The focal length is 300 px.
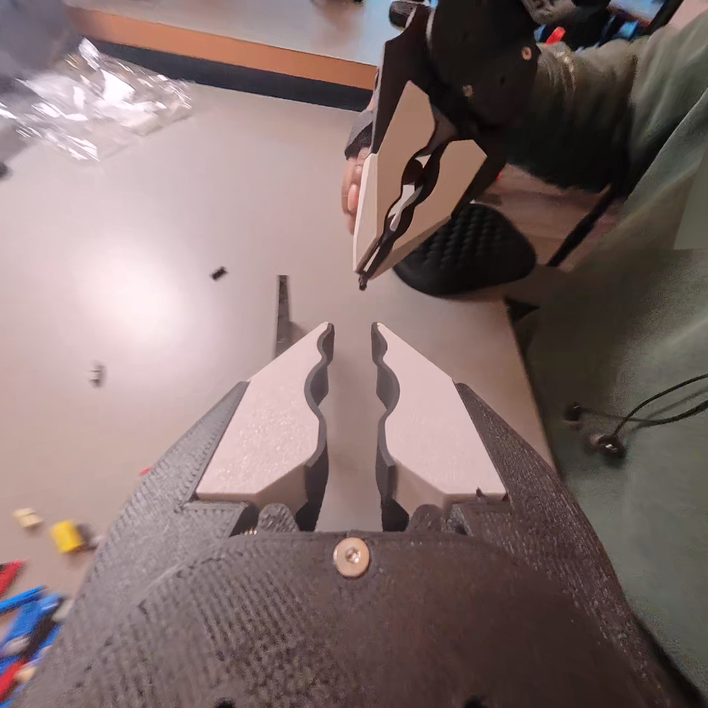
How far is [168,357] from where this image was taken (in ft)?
0.77

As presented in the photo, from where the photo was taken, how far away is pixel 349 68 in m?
0.49

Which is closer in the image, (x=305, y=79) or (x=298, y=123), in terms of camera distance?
(x=298, y=123)

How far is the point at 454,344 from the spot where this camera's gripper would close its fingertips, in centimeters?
15.8

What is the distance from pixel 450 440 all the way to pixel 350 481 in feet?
0.47

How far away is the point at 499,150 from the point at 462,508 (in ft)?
0.69

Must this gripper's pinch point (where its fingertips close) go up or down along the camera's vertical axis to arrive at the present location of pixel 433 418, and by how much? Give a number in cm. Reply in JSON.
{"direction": "down", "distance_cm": 3.2}

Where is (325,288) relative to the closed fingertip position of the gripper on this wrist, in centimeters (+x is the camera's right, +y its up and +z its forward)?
(-2.8, 5.0, 14.3)

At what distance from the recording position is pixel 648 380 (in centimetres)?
19.3

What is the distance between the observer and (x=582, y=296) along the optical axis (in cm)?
25.6

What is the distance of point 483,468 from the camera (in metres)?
0.07

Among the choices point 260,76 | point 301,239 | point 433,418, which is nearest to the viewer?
point 433,418

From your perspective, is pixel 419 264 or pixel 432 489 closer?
pixel 432 489

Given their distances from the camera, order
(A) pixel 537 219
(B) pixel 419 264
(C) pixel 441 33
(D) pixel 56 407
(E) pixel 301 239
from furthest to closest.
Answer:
(A) pixel 537 219 > (E) pixel 301 239 > (B) pixel 419 264 > (D) pixel 56 407 > (C) pixel 441 33

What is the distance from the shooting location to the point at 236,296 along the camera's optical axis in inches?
10.85

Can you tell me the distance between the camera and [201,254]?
0.30 metres

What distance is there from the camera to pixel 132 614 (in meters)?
0.04

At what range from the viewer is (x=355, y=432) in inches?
8.73

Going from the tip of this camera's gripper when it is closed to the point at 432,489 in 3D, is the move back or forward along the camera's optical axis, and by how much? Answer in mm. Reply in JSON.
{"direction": "back", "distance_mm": 88}

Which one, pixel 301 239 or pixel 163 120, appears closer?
pixel 301 239

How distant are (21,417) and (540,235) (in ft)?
7.01

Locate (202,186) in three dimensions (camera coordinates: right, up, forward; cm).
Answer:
(-18.3, 20.3, 35.9)

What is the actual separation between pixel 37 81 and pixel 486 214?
61.5cm

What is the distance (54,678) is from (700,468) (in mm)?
260

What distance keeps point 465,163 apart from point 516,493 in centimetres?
18.7

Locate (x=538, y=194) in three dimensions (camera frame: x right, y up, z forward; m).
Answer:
(1.227, 1.065, 1.979)

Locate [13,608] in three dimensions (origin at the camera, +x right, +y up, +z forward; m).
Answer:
(-0.170, -0.127, 0.148)
